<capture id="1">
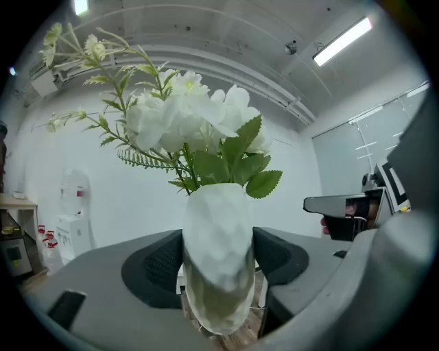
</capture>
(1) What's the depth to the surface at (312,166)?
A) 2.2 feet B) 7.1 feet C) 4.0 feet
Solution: B
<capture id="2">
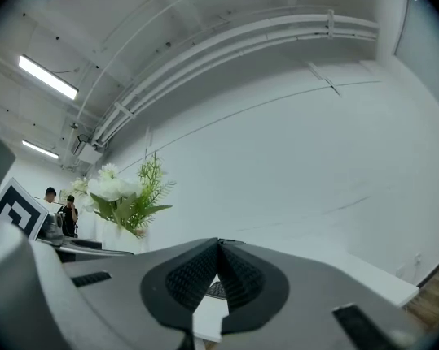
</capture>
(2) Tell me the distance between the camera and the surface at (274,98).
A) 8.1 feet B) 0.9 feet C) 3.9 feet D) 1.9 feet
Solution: C
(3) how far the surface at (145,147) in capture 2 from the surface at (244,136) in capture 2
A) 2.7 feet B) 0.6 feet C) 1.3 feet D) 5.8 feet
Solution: D
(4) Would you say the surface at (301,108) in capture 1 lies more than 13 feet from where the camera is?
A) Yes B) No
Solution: B
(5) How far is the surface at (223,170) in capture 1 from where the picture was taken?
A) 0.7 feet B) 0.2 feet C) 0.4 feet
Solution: C
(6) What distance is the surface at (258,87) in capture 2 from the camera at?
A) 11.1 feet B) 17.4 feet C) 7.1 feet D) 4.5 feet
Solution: D
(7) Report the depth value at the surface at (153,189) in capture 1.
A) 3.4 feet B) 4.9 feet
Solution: A
